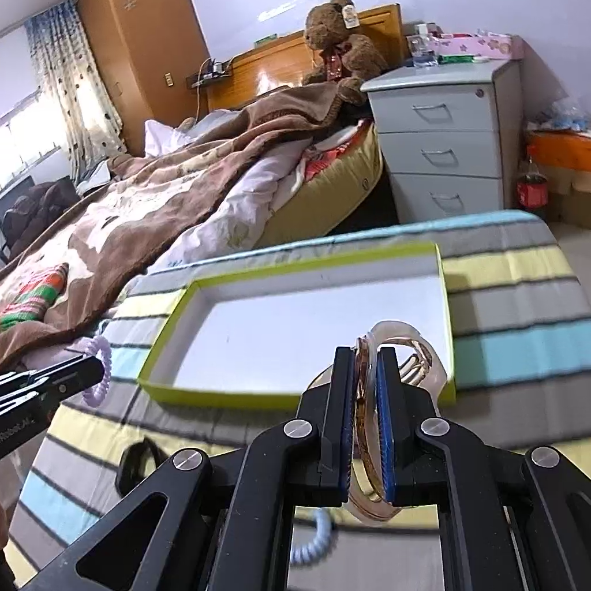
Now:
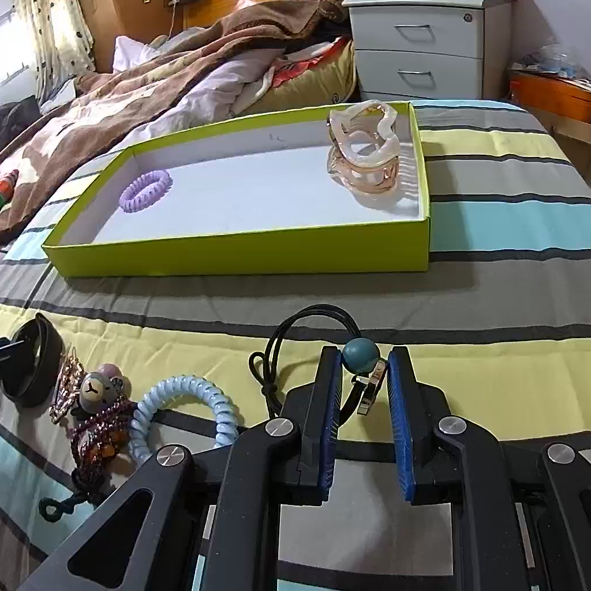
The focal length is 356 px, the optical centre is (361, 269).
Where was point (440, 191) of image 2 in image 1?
[464, 327]
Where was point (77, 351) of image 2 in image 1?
hidden
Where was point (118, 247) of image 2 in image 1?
[215, 395]
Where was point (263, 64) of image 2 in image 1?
[294, 157]
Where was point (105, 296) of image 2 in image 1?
[204, 424]
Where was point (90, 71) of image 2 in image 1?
[122, 153]
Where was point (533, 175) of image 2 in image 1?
[540, 298]
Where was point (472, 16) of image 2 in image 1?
[483, 91]
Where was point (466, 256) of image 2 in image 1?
[484, 389]
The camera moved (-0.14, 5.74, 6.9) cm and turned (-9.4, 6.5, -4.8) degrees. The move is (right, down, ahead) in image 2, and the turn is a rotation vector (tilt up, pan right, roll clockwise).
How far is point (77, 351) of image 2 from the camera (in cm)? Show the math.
Same point in image 1: hidden, so can't triangulate
Estimated depth ~ 16.3 cm
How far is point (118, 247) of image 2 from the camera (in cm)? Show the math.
Same point in image 1: (215, 395)
Lens distortion: too large to triangulate
Estimated depth ~ 17.6 cm
